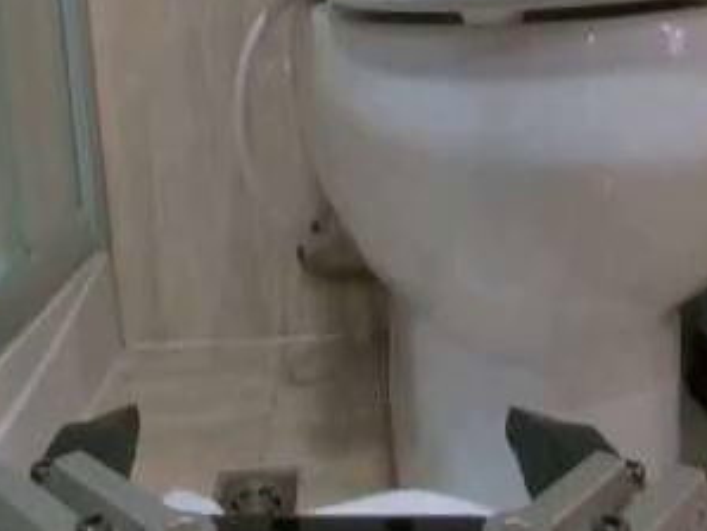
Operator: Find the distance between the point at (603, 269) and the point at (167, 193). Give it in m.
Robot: Around 0.827 m, point to point.
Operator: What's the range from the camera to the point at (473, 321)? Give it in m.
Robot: Approximately 0.638 m.
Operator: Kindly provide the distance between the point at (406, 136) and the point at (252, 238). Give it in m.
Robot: They're about 0.703 m apart.
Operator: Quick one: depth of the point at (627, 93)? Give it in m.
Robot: The camera is 0.489 m from the point at (627, 93).
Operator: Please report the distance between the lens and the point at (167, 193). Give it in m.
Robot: 1.226 m from the camera.
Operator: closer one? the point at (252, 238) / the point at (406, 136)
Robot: The point at (406, 136) is nearer.
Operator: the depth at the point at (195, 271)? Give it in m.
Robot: Maybe 1.254 m.
